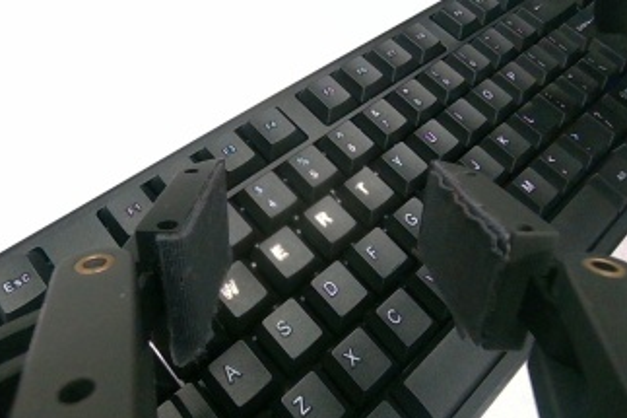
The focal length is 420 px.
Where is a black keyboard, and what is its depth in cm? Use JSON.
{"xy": [340, 380], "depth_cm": 11.8}
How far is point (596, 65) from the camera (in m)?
0.19
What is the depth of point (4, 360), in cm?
7.1
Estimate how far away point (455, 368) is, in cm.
12.3
